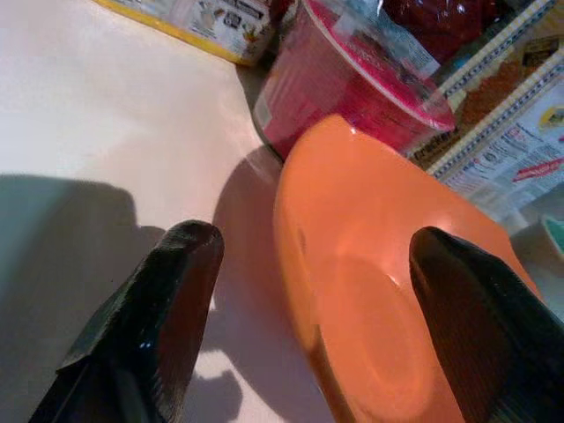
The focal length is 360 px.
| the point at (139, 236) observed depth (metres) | 0.15 |
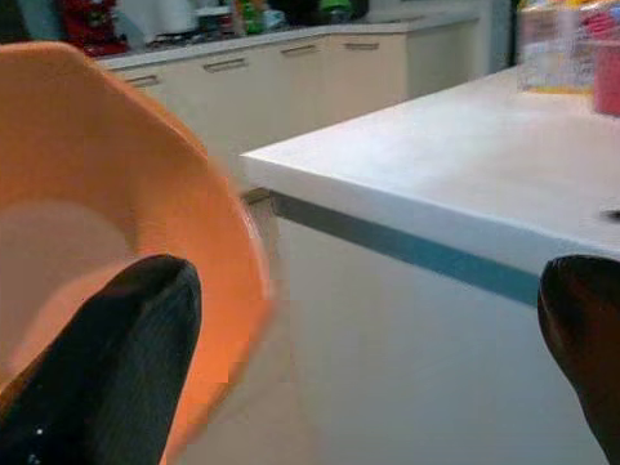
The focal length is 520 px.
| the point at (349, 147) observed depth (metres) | 0.57 |
